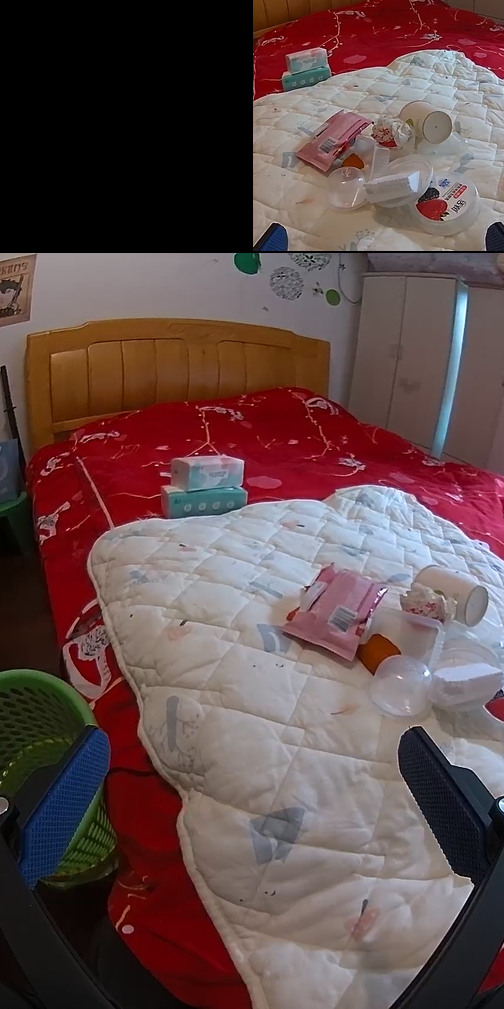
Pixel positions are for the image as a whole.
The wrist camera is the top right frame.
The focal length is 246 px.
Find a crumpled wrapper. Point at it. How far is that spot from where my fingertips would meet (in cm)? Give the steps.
Where the fingertips would meet: at (386, 224), depth: about 12.9 cm
Crumpled wrapper: at (391, 132), depth: about 36.0 cm
Ahead = object depth - fingertip depth = 36.0 - 12.9 = 23.1 cm
Right of the fingertips: about 0.9 cm
Down from the fingertips: about -7.2 cm
Distance = sqrt(ahead^2 + right^2 + down^2) = sqrt(23.1^2 + 0.9^2 + (-7.2)^2) = 24.2 cm
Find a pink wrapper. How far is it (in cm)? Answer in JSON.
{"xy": [334, 138], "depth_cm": 39.6}
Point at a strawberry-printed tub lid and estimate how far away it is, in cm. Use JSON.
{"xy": [445, 208], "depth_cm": 29.0}
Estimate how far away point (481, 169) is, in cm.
34.3
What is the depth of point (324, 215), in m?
0.308
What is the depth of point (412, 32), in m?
1.219
